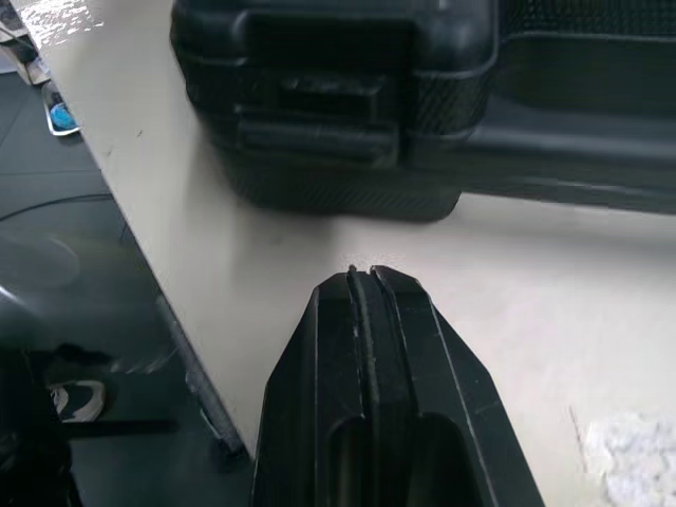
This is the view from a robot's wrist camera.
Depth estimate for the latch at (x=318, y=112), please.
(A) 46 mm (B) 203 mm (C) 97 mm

(C) 97 mm

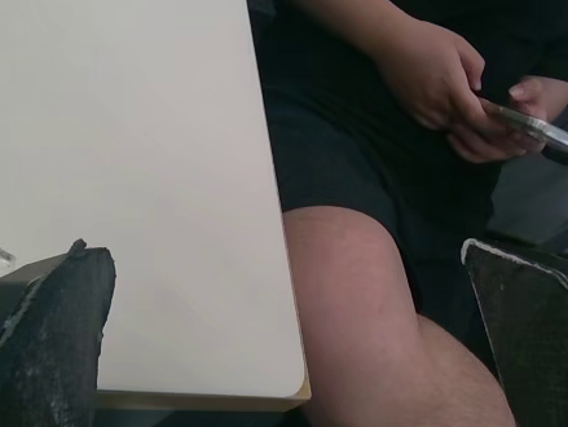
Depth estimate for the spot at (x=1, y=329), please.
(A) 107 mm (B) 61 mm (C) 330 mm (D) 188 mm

(B) 61 mm

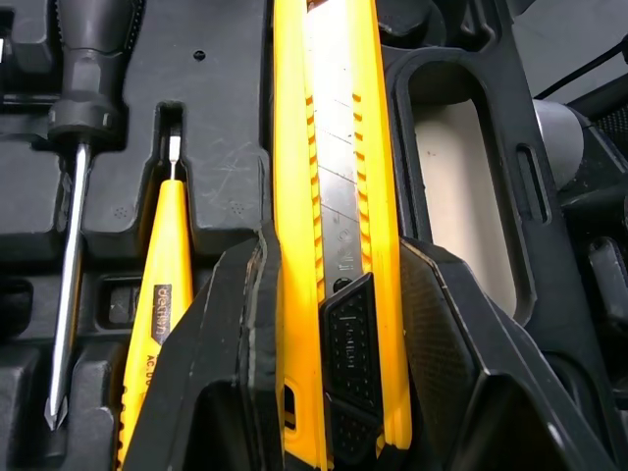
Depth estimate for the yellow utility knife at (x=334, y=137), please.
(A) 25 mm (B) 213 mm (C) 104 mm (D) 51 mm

(C) 104 mm

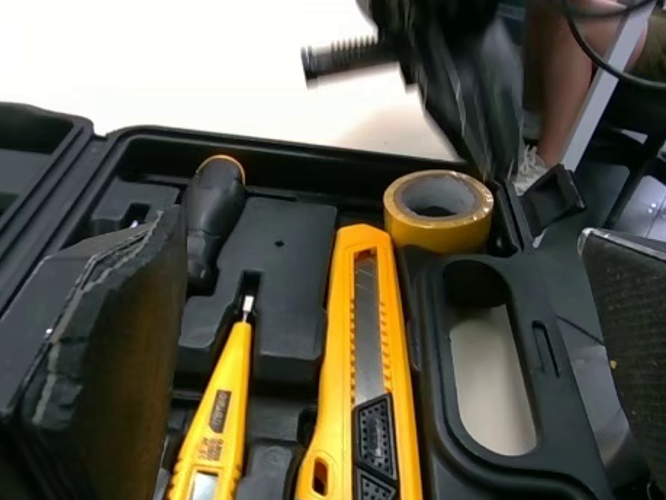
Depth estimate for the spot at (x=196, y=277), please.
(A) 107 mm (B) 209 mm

(B) 209 mm

